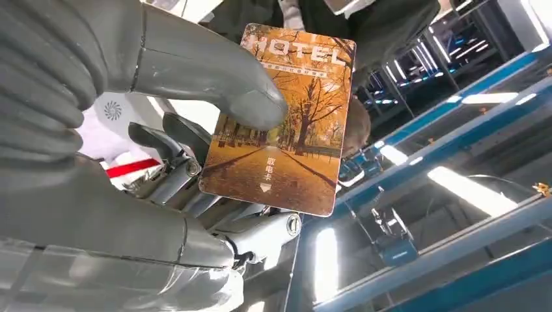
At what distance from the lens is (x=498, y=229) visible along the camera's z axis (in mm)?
2030

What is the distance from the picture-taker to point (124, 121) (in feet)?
4.271

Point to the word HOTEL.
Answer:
(301, 49)

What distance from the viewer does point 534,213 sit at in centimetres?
196.6

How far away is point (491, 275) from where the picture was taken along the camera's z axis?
5.846ft

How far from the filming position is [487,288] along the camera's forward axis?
179.0 centimetres

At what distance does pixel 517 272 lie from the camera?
1.749 meters

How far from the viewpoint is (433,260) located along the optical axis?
2108 mm
